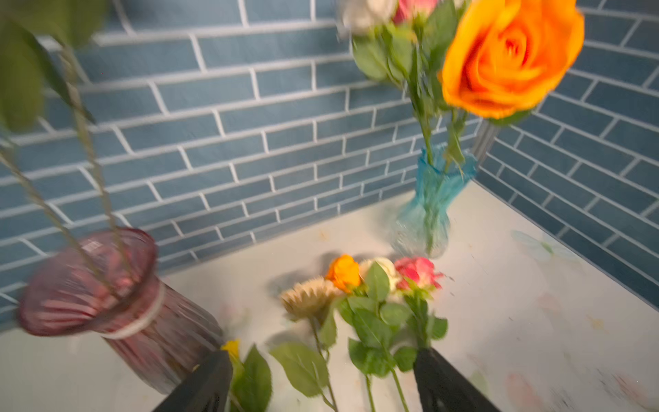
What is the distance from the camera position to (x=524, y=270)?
45.1 centimetres

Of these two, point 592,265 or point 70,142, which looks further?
point 592,265

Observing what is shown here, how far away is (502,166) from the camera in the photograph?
1.962ft

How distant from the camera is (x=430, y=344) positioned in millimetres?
351

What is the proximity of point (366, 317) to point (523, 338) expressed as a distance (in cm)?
25.5

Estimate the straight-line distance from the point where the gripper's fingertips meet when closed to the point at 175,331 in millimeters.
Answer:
238

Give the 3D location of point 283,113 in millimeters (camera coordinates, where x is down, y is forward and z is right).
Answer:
(-162, 373, -63)

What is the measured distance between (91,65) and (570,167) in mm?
800

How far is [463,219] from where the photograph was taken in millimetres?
544

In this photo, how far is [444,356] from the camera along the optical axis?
0.35 meters

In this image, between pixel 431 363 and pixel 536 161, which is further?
pixel 536 161

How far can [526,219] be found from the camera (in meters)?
0.55

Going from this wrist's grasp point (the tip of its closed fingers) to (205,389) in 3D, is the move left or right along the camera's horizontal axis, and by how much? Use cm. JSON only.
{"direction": "left", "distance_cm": 3.7}

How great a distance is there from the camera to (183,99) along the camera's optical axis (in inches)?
11.91

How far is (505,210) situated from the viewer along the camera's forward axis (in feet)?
1.85

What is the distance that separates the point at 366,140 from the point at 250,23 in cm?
27.1

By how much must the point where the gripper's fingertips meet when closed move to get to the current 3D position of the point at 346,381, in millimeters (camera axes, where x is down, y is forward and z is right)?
(165, 236, 35)

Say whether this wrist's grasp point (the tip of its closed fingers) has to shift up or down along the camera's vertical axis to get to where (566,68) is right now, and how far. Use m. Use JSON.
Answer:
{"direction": "up", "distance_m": 0.136}

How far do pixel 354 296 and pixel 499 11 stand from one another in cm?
33.4

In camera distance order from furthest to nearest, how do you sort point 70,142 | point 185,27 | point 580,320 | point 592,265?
point 592,265 → point 580,320 → point 70,142 → point 185,27

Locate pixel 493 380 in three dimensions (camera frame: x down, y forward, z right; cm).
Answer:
(21.4, 33.0, 24.6)

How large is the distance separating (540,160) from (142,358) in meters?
0.78

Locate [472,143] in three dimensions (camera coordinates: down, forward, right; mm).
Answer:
(-202, 645, 422)

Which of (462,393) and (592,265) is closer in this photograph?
(462,393)

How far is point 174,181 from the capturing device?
359 mm

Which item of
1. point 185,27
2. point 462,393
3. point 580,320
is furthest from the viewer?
point 580,320

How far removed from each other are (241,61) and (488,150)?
63.9 centimetres
